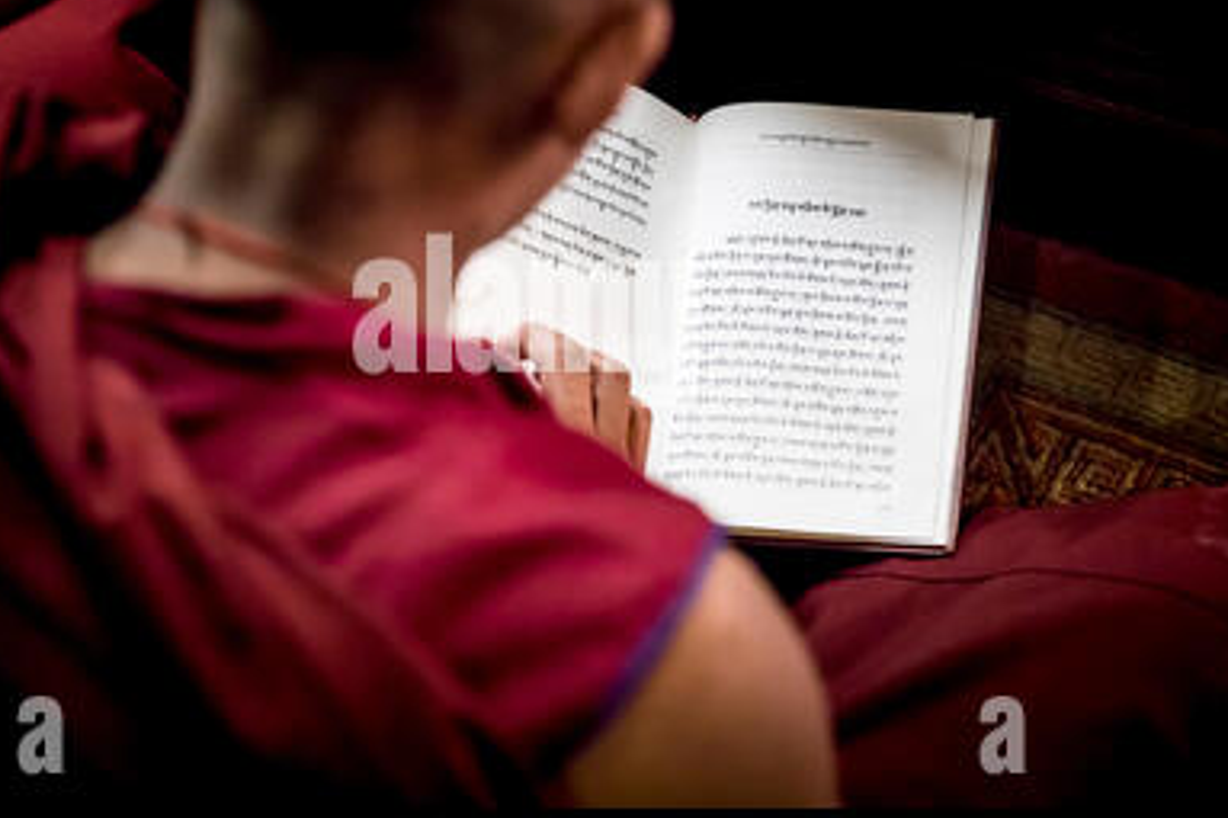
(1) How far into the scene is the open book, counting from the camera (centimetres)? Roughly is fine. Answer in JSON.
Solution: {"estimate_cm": 93}
